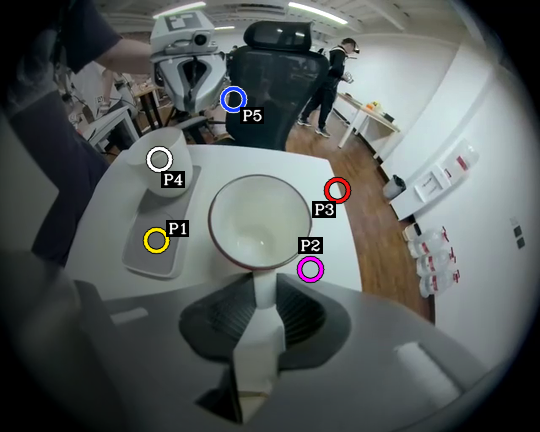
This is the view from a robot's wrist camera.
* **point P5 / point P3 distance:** 29.8 inches
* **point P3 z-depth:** 10.2 inches
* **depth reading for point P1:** 5.5 inches
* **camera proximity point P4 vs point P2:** point P4
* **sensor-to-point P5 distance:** 22.6 inches
